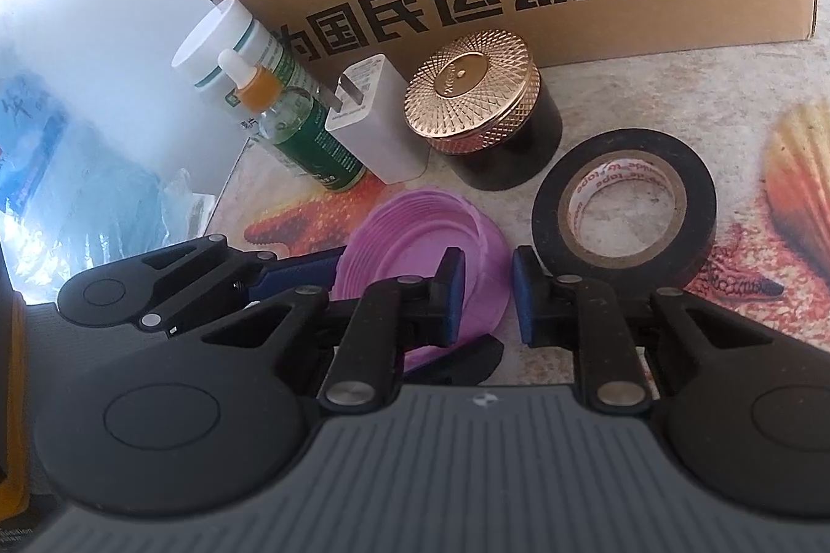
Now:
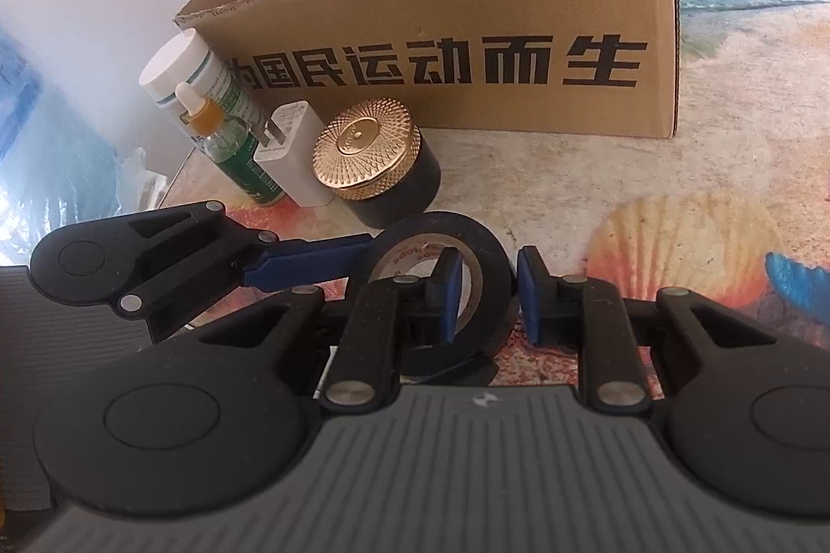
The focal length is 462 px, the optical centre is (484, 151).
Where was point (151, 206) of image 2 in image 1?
[199, 228]
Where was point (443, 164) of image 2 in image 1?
[561, 103]
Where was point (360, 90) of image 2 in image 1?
[447, 31]
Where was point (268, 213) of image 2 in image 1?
[346, 199]
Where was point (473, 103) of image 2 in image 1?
[589, 25]
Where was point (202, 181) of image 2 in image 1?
[259, 182]
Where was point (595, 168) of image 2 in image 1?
[742, 80]
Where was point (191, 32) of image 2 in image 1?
[228, 2]
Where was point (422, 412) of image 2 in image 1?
on the gripper
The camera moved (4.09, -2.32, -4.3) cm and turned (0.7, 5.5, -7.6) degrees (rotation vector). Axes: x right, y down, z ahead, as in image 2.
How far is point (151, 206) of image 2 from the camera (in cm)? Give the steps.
In image 1: (199, 228)
Lens distortion: too large to triangulate
Depth ~ 55.0 cm
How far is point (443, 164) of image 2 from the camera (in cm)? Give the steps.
In image 1: (561, 103)
Lens distortion: small
Without the rotation = (561, 103) rotated by (-0.7, -5.5, 7.6) degrees = (521, 117)
Parallax in x = 521 - 443 = 78 px
Pixels from centre = 521 - 484 = 37 px
Depth = (focal length * move right - pixels from centre * move ahead) / parallax = (462 * 4.09 - 37 * (-4.3)) / 78 = (1889.58 - (-159.1)) / 78 = 2048.68 / 78 = 26.3 cm
